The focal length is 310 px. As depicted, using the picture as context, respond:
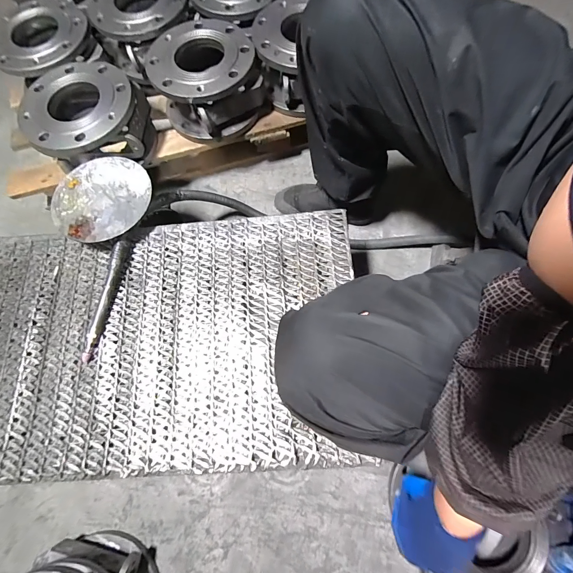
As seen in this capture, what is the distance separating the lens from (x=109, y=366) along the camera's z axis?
47.5cm

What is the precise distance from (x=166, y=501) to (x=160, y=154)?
0.700 meters

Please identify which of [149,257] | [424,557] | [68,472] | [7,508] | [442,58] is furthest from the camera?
[7,508]

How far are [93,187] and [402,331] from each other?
1.784 ft

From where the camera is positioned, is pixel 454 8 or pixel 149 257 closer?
pixel 454 8

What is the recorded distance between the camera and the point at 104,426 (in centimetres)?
44.6

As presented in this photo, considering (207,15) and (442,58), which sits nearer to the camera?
(442,58)

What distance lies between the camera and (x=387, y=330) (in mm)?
261

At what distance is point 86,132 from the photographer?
21.95 inches

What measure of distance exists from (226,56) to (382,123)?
39.8 cm

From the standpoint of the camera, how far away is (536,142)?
1.079 ft

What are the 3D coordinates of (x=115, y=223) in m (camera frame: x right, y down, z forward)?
(-0.277, -0.101, 0.500)

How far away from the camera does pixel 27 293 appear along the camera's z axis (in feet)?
1.691

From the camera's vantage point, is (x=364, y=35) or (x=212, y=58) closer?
(x=364, y=35)

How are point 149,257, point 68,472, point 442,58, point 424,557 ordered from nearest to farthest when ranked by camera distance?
point 442,58, point 424,557, point 68,472, point 149,257

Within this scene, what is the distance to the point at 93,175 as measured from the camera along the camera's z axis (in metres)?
0.534

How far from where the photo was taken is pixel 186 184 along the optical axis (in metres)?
0.817

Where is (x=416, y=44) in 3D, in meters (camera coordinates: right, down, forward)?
(0.134, -0.249, 0.317)

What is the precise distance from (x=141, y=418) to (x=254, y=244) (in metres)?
0.316

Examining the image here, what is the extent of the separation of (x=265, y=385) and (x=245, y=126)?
55.5cm

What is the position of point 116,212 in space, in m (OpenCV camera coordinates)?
(-0.278, -0.121, 0.505)

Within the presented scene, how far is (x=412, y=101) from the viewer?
35.2 cm
